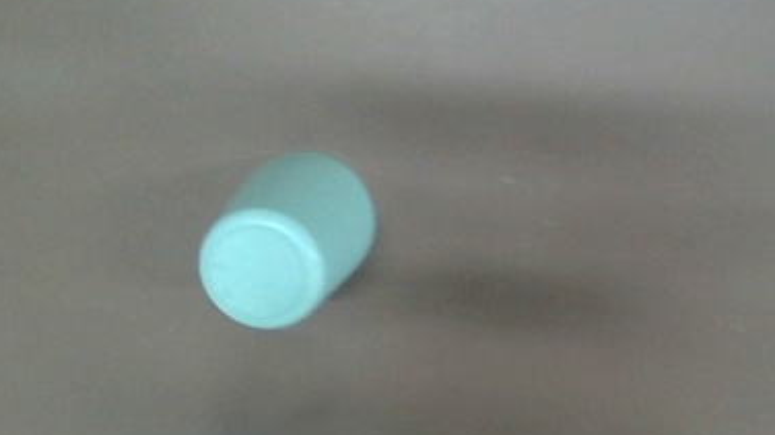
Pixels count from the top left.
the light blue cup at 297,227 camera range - 14 in
